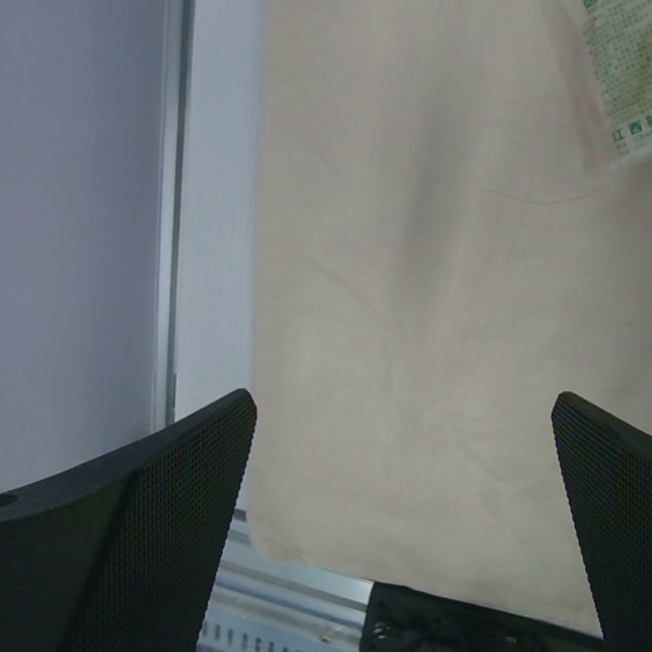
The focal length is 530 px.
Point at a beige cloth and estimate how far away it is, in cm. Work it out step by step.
Location: (450, 277)
Opposite edges: (538, 617), (551, 52)
Span in the image = √((551 - 538)² + (617 - 52)²) = 565 px
Actual span ≈ 34.1 cm
Depth = focal length × actual span / span in the image = 530 × 34.1 / 565 = 32.0 cm
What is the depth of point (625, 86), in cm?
23.3
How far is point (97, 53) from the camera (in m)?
0.284
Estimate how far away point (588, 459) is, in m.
0.122
